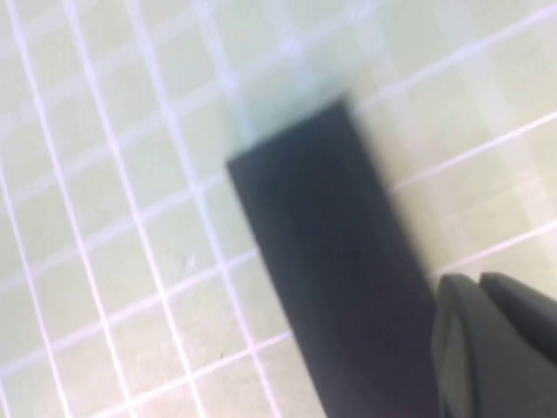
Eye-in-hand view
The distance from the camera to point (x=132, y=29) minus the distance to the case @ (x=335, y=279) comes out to 8.9 cm.
